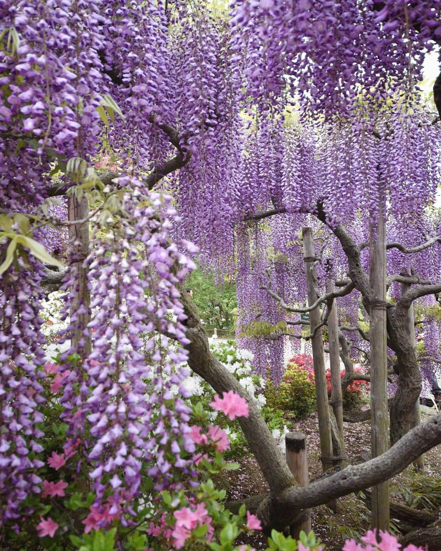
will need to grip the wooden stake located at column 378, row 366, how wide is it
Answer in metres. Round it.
~0.1m
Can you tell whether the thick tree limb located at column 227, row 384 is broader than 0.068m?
yes
